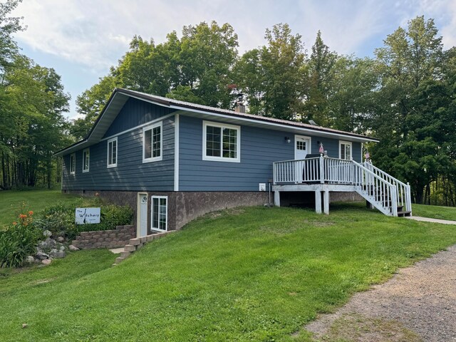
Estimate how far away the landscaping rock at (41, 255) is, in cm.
825.0
